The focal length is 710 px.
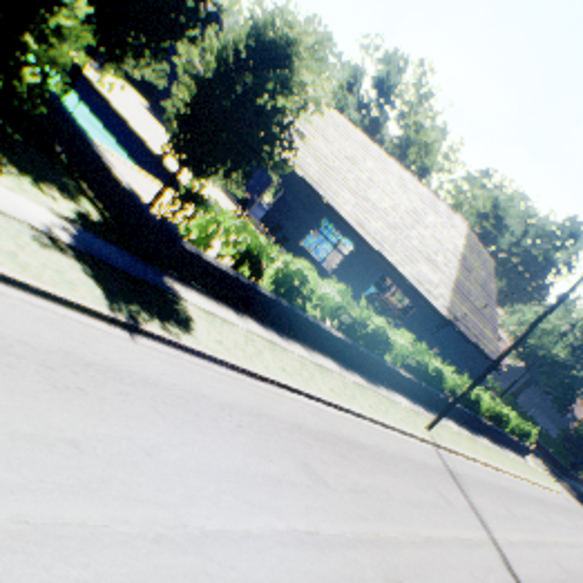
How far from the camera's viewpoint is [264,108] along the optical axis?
1650 centimetres

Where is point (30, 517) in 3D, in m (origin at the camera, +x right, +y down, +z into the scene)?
(-2.34, 2.04, 6.23)

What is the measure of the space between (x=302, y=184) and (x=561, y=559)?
2362 cm

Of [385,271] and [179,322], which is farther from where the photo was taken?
[385,271]

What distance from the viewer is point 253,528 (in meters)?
9.25

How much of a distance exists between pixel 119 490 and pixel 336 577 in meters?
3.88

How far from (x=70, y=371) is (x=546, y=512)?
30.4 meters

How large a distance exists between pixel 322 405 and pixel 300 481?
5783 millimetres

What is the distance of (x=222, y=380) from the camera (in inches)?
531

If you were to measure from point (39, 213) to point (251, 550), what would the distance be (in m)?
7.65

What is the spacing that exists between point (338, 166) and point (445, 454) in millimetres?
21110

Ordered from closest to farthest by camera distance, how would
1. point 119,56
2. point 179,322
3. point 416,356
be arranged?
1. point 179,322
2. point 119,56
3. point 416,356

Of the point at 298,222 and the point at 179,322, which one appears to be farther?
the point at 298,222

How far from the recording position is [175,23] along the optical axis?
2031cm

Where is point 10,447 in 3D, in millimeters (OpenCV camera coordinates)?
(-2747, 1551, 6895)

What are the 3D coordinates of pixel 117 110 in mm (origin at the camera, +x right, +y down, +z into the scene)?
(-7846, -7926, 34220)

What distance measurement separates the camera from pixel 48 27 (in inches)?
550

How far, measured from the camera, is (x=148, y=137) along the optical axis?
114ft

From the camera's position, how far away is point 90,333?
10738 mm

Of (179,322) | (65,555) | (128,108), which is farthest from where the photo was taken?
(128,108)

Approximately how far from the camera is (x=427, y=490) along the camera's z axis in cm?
1864

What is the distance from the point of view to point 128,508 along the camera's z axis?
7.49 m

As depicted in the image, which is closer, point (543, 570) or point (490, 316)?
point (543, 570)
